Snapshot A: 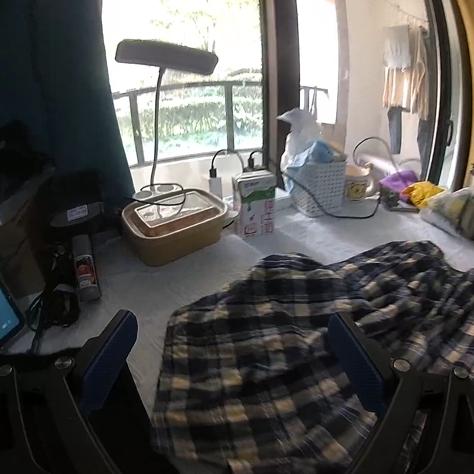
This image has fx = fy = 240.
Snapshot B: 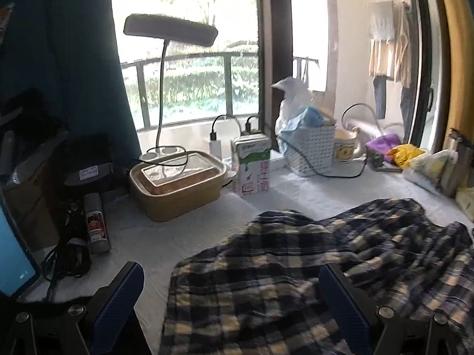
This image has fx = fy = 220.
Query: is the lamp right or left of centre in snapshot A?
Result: Left.
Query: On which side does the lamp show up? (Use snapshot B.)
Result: Left.
